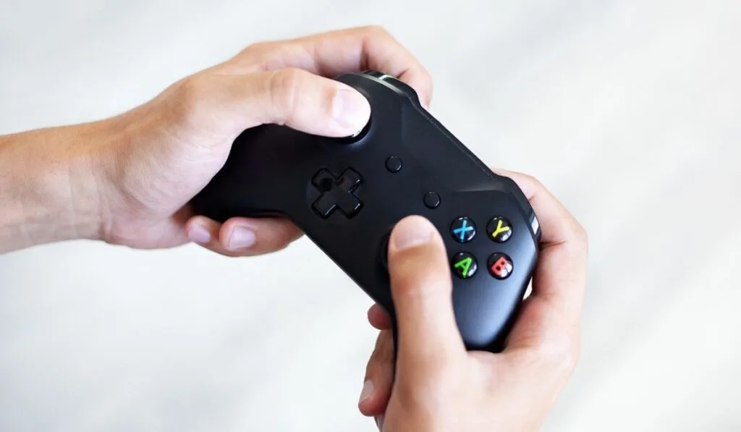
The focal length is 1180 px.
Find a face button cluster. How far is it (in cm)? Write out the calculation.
Position in the image: (493, 260)
Endpoints: (451, 226), (513, 268)
Apparent span = √((513 - 451)² + (268 - 226)²) = 75 px
Actual span ≈ 3.3 cm
Depth = focal length × actual span / apparent span = 1180 × 3.3 / 75 = 51.9 cm
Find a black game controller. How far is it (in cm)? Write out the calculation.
Position in the image: (384, 195)
Endpoints: (236, 140), (535, 260)
Apparent span = √((535 - 236)² + (260 - 140)²) = 322 px
Actual span ≈ 14.8 cm
Depth = focal length × actual span / apparent span = 1180 × 14.8 / 322 = 54.2 cm
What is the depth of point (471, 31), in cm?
75.5
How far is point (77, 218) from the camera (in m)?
0.619
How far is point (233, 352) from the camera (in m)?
0.696
